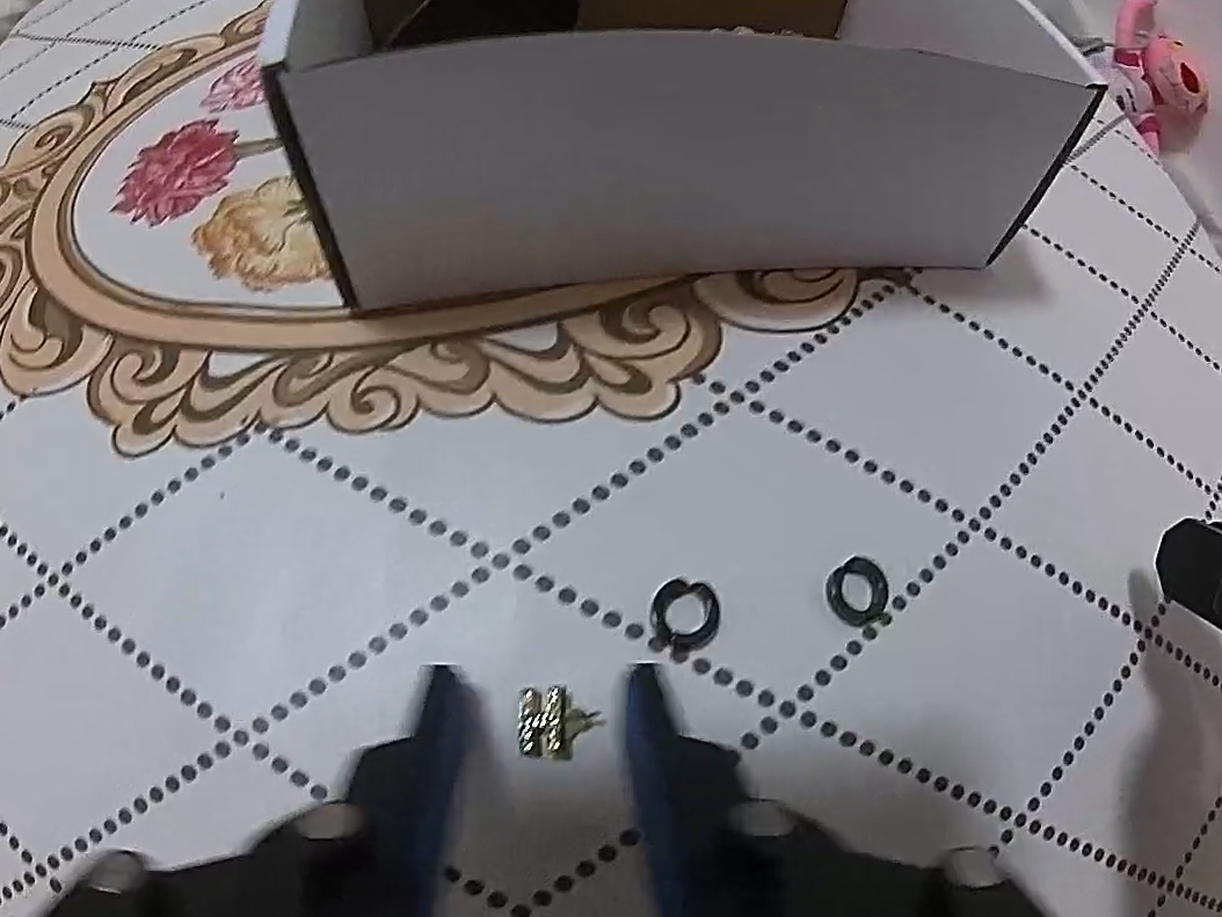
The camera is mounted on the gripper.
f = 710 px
Give a pixel on the white cardboard box, and its distance along the optical axis in inches. Answer 'can't see it' if you can't see it. (650, 176), 5.2 inches
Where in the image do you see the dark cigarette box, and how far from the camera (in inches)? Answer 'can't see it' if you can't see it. can't see it
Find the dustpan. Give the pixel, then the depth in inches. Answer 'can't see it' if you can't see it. can't see it
